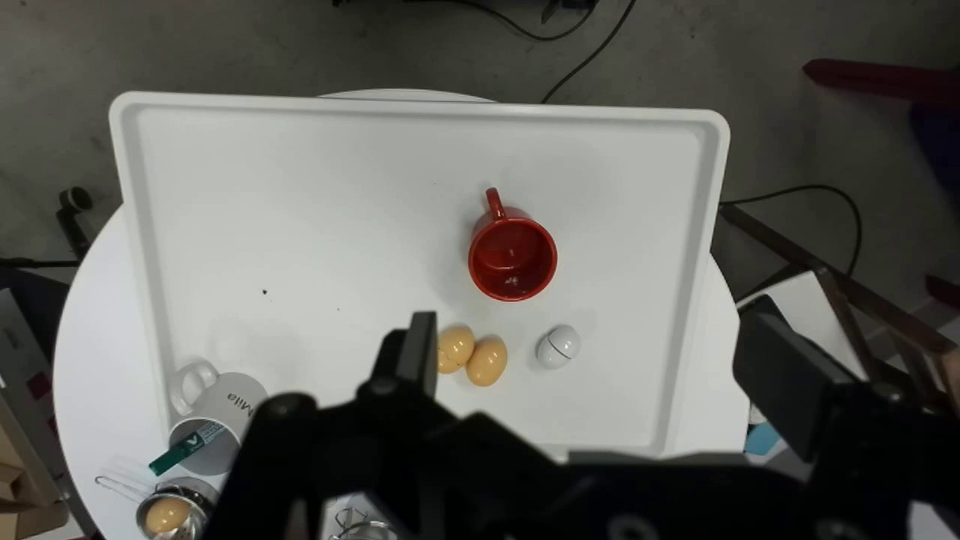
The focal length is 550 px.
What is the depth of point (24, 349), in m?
1.038
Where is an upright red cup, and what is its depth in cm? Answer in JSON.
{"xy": [512, 258], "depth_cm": 63.5}
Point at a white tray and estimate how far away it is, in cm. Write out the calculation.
Pixel: (300, 188)
Endpoints: (135, 264), (699, 283)
Size in pixels = sqrt((699 - 135)^2 + (283 - 264)^2) = 564 px
Actual size ≈ 65.2 cm
Depth = focal length * actual size / size in pixels = 550 * 65.2 / 564 = 63.6 cm
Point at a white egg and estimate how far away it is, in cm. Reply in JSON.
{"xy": [559, 347], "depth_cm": 64.6}
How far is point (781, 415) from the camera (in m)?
0.138
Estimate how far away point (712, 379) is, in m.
0.705
